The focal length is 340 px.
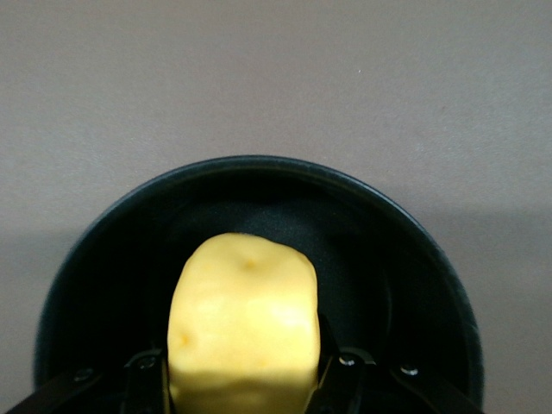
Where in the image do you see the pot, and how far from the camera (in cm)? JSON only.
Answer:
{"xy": [113, 260], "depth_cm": 15.8}

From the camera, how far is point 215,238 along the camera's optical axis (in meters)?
0.135

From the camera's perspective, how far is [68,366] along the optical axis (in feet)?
0.458

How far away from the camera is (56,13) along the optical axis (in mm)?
209

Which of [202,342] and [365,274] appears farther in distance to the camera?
[365,274]

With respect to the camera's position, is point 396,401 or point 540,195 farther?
point 540,195

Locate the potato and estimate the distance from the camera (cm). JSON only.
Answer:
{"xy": [243, 323], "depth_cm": 10.9}

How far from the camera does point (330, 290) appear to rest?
0.206 metres

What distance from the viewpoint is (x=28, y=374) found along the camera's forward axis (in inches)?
8.66

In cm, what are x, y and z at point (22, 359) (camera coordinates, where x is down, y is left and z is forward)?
(10.0, 16.9, 21.9)

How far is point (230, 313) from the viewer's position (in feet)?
0.360

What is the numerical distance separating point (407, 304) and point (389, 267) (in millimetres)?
22

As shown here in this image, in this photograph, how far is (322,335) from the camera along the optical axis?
137 mm

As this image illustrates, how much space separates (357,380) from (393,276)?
0.352 ft

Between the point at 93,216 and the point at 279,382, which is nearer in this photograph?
the point at 279,382

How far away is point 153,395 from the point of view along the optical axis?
0.092 metres

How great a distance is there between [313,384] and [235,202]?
11.9 cm

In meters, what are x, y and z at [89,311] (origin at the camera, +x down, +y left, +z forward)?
(0.048, 0.087, 0.152)
